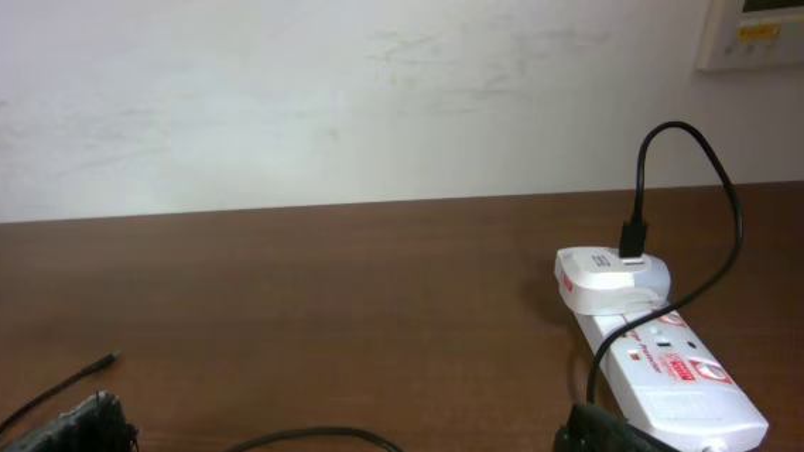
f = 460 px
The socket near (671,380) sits 27.2 centimetres from the gripper's fingertips.
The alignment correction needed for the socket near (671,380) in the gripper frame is 19.7 centimetres to the right and 11.5 centimetres down.
